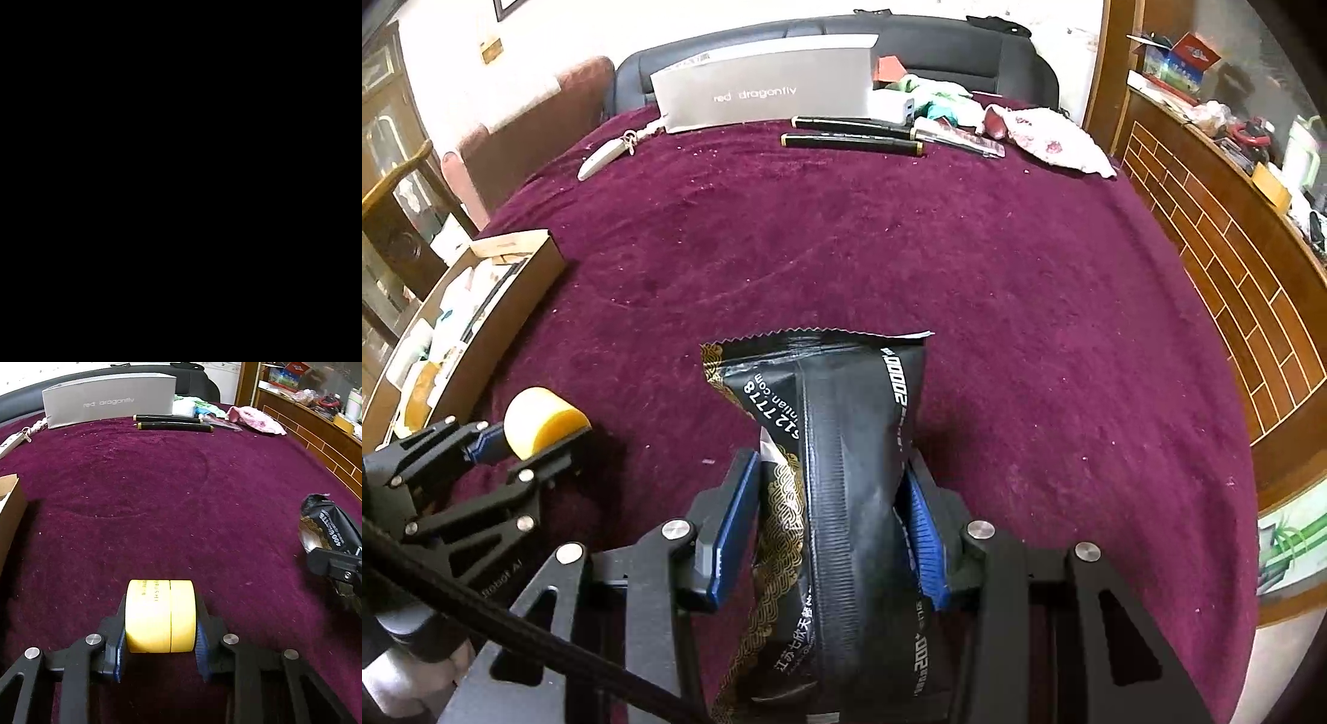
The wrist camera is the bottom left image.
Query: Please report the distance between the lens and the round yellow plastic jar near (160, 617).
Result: 9.0cm
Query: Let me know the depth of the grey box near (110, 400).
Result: 33.2cm
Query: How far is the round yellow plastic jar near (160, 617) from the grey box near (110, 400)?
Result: 42.8cm
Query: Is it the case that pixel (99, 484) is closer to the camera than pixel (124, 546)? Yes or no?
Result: no
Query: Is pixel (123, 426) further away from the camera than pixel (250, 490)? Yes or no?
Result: yes
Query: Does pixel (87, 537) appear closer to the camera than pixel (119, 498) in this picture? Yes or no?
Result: yes
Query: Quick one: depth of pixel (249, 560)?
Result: 17.0cm
